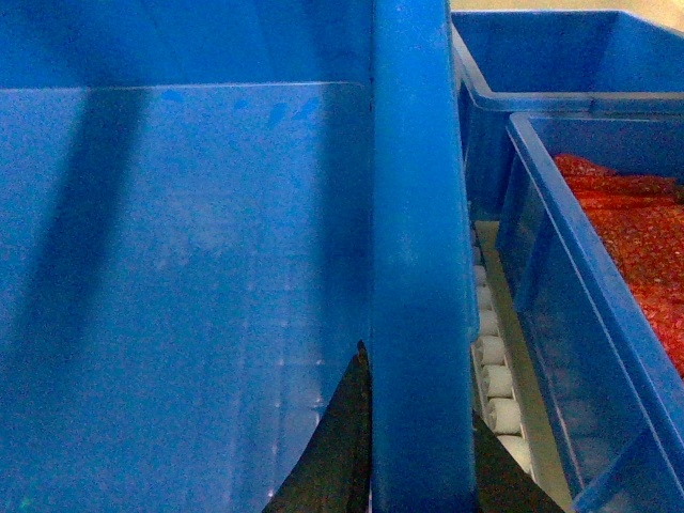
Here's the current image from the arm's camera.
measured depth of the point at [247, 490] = 0.201 meters
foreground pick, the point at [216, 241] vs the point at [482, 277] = The point at [216, 241]
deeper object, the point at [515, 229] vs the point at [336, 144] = The point at [515, 229]
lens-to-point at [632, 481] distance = 0.230 meters
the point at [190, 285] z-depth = 0.237 meters
